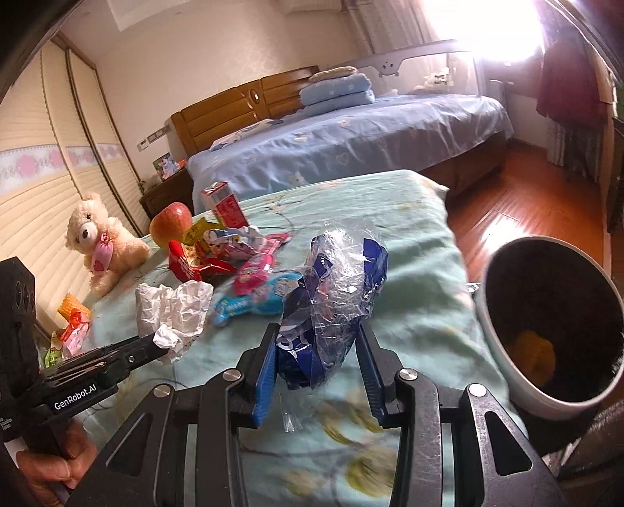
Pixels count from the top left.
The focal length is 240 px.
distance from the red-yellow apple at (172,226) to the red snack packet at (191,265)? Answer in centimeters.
Estimated: 18.0 centimeters.
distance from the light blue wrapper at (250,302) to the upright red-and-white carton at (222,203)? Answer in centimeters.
Estimated: 16.4 centimeters.
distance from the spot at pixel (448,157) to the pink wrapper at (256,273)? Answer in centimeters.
Estimated: 92.9 centimeters.
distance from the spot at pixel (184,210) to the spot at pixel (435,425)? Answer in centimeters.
Estimated: 46.5 centimeters.
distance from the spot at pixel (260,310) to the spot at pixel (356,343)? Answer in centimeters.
Estimated: 11.5 centimeters.
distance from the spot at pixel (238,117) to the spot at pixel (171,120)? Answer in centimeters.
Estimated: 71.9 centimeters.
